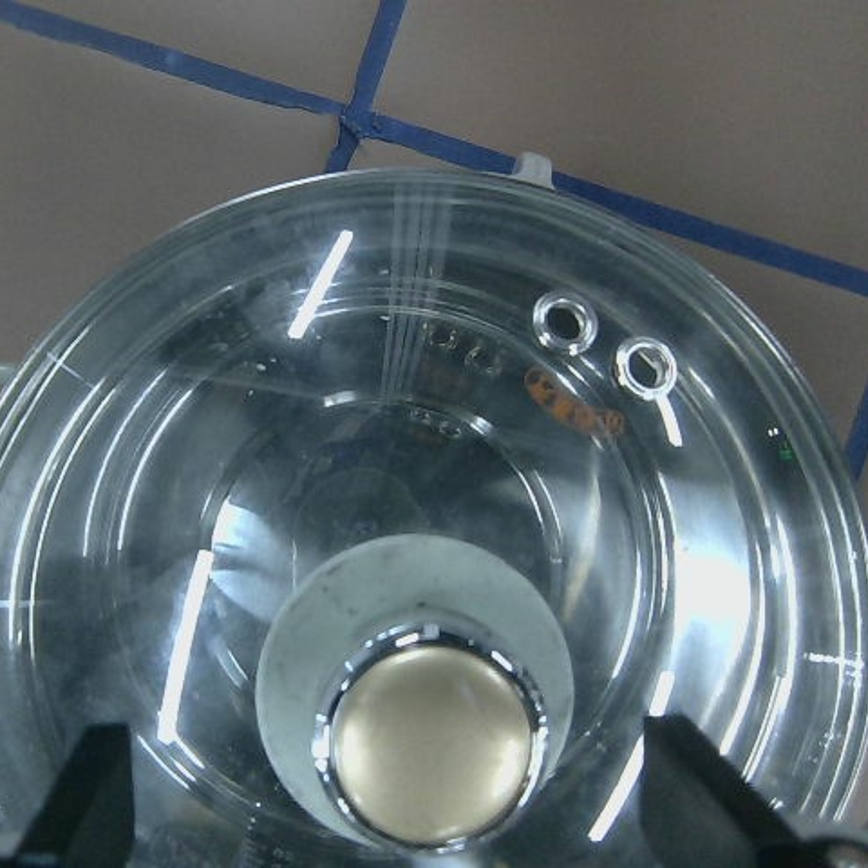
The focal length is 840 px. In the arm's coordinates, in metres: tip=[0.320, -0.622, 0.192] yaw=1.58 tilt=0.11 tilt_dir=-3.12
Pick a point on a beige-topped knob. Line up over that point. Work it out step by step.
Beige-topped knob: pixel (433, 731)
Spot straight below the gripper: (382, 742)
Gap right in the picture: about 0.009 m
Gap up in the picture: about 0.003 m
Picture right, in the arm's axes = (cos(yaw), sin(yaw)) = (cos(1.58), sin(1.58)) = (-0.009, 1.000)
Picture up, in the arm's axes = (-sin(yaw), cos(yaw)) = (-1.000, -0.009)
Move = gap right * picture right + gap up * picture up = 0.009 * (-0.009, 1.000) + 0.003 * (-1.000, -0.009) = (-0.003, 0.009) m
Goal = tip + move = (0.320, -0.622) + (-0.003, 0.009) = (0.317, -0.613) m
Distance to move = sqrt((-0.003)^2 + 0.009^2) = 0.009 m
Lined up already (within 0.02 m)? 0.009 < 0.02, so yes
